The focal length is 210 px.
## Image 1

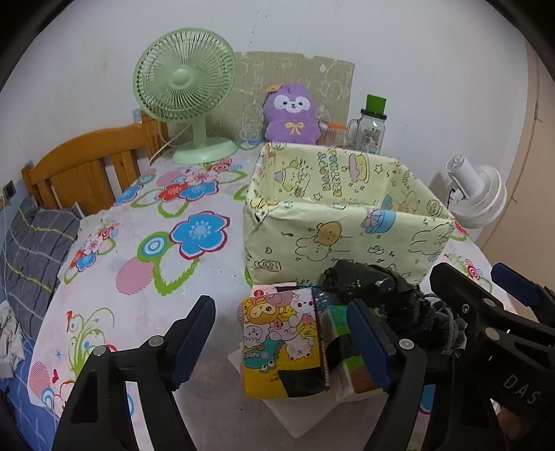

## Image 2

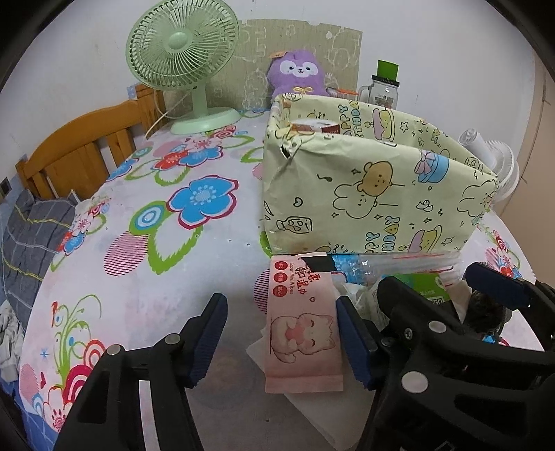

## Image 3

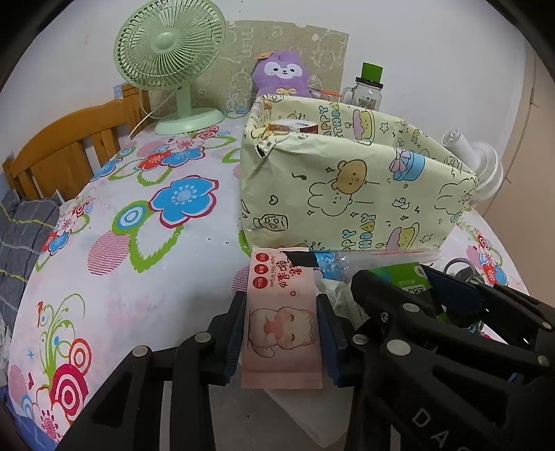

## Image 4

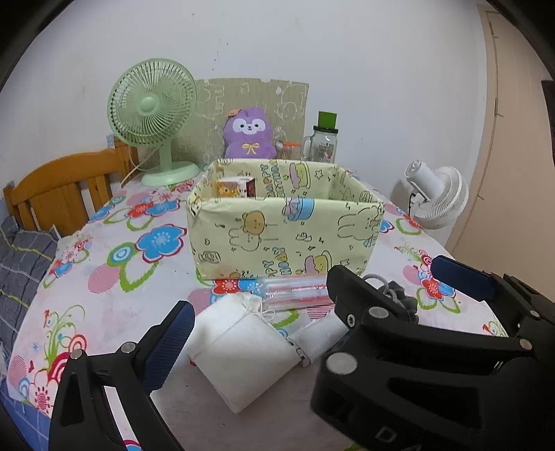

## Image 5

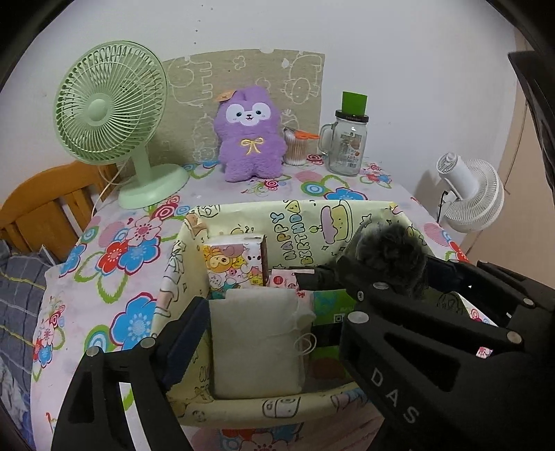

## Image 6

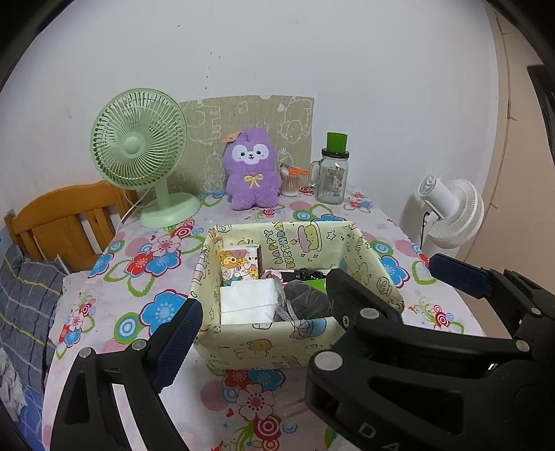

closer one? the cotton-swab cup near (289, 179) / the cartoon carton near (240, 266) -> The cartoon carton
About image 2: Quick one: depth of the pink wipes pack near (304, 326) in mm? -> About 107 millimeters
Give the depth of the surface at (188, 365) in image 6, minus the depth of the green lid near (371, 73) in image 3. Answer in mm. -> -150 millimeters
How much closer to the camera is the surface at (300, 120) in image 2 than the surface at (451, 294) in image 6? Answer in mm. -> 104 millimeters
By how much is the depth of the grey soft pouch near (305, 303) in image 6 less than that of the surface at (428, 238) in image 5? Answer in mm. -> 102 millimeters
